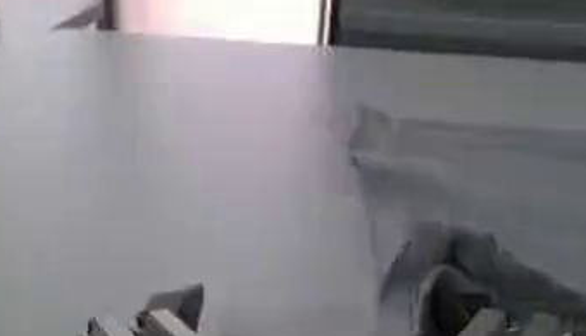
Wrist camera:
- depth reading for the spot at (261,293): 26.1 cm.
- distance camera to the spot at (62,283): 25.9 cm.
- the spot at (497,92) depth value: 55.0 cm.
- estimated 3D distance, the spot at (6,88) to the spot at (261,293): 34.4 cm.
